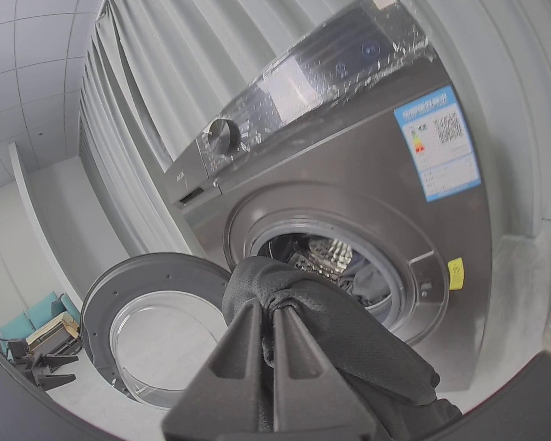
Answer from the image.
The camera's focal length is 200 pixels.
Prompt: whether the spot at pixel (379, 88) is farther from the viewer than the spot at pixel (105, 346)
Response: No

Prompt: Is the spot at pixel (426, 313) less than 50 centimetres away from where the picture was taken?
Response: Yes

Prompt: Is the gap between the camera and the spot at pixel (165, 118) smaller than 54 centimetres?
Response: No

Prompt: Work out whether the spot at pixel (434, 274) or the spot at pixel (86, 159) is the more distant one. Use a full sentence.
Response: Out of the spot at pixel (434, 274) and the spot at pixel (86, 159), the one further from the camera is the spot at pixel (86, 159).

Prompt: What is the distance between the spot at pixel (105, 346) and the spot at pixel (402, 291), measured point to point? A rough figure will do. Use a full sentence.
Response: As the crow flies, the spot at pixel (105, 346) to the spot at pixel (402, 291) is 63 centimetres.

